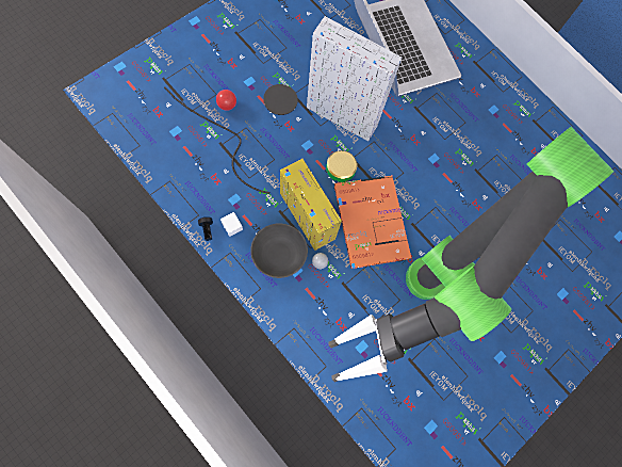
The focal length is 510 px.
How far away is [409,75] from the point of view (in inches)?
60.43

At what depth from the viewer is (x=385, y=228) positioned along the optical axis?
54.55 inches

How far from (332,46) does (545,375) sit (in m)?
0.999

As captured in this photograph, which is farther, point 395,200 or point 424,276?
point 395,200

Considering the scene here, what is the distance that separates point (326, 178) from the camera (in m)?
1.434

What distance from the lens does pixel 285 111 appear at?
4.870ft

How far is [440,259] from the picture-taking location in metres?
1.138

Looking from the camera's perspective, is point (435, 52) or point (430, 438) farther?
point (435, 52)

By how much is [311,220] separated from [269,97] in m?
0.468

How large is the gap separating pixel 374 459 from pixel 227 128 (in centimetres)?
96.3

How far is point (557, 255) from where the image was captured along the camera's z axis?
1404 mm

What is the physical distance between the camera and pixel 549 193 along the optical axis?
761 millimetres

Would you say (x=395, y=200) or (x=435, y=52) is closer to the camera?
(x=395, y=200)

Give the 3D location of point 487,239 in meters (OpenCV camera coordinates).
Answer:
(0.345, 0.011, 0.974)

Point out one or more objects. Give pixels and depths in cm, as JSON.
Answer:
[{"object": "book", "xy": [372, 222], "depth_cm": 138.9}, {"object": "bowl", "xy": [279, 251], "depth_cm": 136.1}, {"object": "ball", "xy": [226, 99], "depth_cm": 142.9}, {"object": "box", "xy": [309, 204], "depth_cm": 123.8}]

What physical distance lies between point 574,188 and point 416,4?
3.588 feet

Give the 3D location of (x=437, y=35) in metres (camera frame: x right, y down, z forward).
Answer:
(0.397, -0.620, 1.584)

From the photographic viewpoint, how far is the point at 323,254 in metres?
1.332
